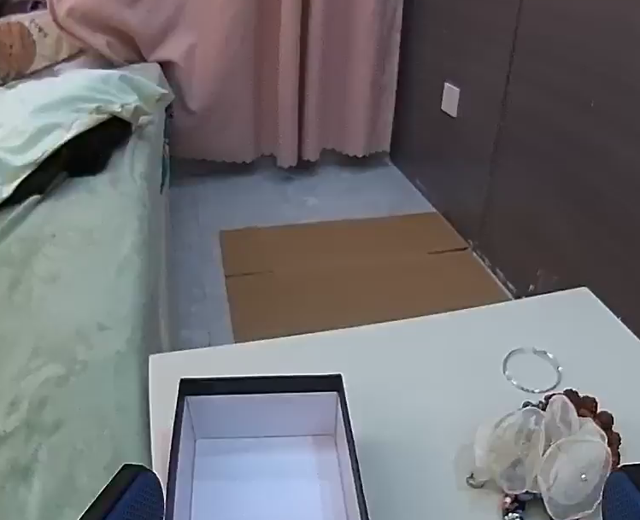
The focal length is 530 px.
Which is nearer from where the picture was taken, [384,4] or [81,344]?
[81,344]

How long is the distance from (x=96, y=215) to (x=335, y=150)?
1414 mm

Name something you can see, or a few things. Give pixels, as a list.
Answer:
- thin silver ring bangle [532,369]

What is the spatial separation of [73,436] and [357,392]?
219 mm

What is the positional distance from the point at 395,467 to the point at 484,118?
115.2 cm

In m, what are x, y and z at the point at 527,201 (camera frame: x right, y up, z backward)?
(0.476, 0.144, -1.150)

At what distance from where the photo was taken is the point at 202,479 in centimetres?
31.3

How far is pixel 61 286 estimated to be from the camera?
50.8cm

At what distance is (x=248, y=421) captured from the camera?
13.15 inches

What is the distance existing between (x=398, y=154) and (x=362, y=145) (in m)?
0.15

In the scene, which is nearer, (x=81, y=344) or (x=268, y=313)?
(x=81, y=344)

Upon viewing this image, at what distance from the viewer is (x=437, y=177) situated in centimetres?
160.3

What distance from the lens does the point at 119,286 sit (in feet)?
1.70

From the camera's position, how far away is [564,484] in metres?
0.27

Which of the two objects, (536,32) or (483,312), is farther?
(536,32)

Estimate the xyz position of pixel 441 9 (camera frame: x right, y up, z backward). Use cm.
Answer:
(34.4, 76.6, -143.8)

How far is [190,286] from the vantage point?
4.179 ft

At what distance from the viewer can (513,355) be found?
42.3 cm
